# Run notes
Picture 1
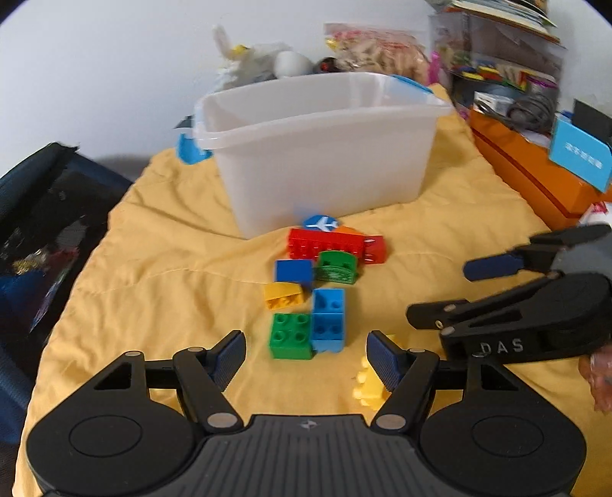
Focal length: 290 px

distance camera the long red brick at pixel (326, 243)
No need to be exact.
About 10 inches.

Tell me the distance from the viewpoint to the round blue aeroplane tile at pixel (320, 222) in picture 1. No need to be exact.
Depth: 12 inches.

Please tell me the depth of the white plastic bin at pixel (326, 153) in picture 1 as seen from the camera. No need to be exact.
The depth is 10 inches.

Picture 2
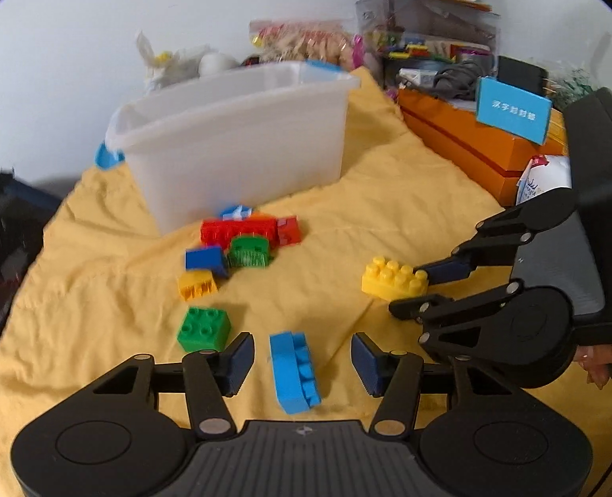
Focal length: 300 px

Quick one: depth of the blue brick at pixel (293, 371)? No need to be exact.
It's about 6 inches away.

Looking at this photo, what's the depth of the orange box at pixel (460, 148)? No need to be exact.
About 15 inches from the camera.

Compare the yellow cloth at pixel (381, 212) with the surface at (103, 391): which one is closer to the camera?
The surface at (103, 391) is nearer.

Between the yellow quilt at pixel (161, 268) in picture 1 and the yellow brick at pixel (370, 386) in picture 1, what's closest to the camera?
the yellow brick

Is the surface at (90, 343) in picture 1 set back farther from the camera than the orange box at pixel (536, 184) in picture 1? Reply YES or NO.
NO

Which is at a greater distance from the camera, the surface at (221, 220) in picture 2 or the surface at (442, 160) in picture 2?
It would be the surface at (442, 160) in picture 2.

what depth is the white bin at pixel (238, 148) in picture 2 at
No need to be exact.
Depth: 11 inches.

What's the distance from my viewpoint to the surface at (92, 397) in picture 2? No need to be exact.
The depth is 2 inches.

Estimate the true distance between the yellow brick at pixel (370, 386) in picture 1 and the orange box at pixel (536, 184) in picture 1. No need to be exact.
My estimate is 15 inches.

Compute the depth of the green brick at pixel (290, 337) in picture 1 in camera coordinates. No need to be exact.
8 inches from the camera.

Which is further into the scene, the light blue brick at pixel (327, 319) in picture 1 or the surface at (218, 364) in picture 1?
The light blue brick at pixel (327, 319) in picture 1 is the farther one.

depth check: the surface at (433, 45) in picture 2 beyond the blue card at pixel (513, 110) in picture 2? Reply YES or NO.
YES

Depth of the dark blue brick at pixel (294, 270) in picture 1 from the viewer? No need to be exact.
Estimated at 9 inches.

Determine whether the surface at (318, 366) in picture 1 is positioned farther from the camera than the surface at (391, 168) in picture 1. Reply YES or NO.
NO

